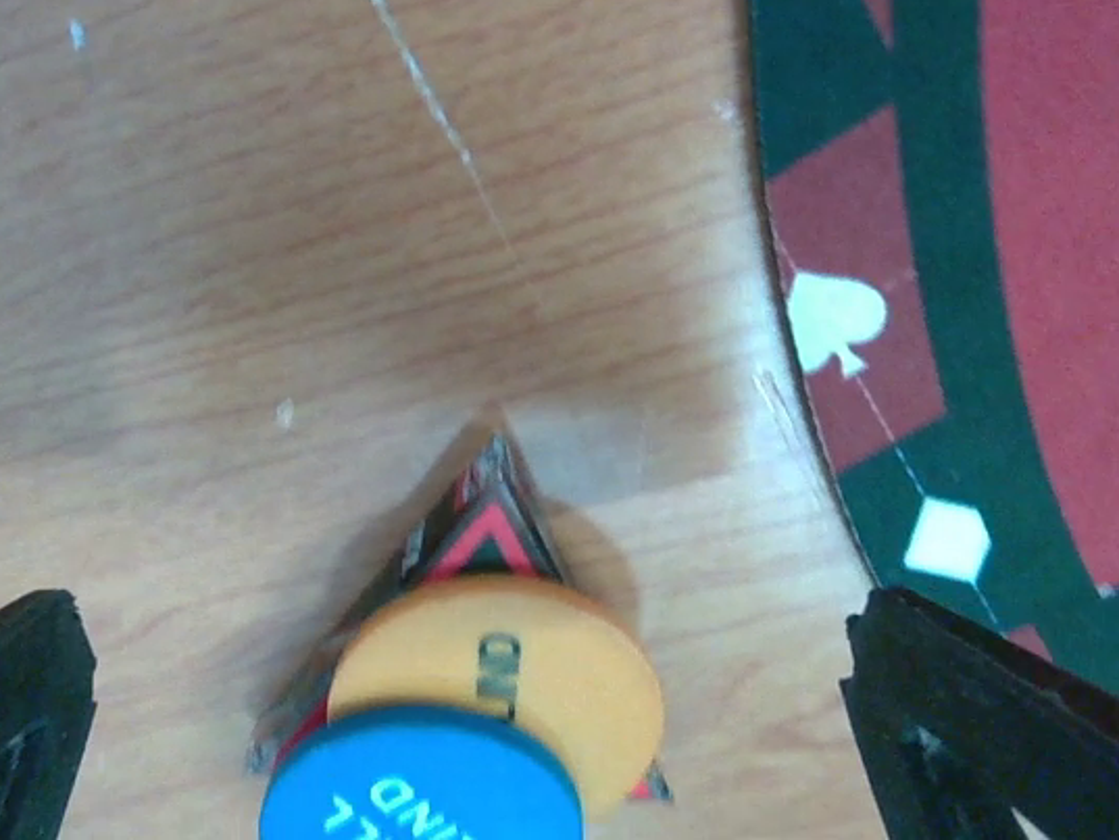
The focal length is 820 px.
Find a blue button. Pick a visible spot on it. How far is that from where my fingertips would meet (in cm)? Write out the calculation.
Where the fingertips would meet: pixel (465, 640), depth ≈ 9.5 cm
Blue button: pixel (415, 772), depth ≈ 11.3 cm
Ahead = object depth - fingertip depth = 11.3 - 9.5 = 1.8 cm
Right of the fingertips ≈ -0.7 cm
Down from the fingertips ≈ 2.5 cm
Total distance = √(ahead² + right² + down²) = √(1.8² + (-0.7)² + 2.5²) = 3.2 cm
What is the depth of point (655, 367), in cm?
11.1
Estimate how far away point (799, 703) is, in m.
0.132
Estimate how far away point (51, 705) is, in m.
0.088
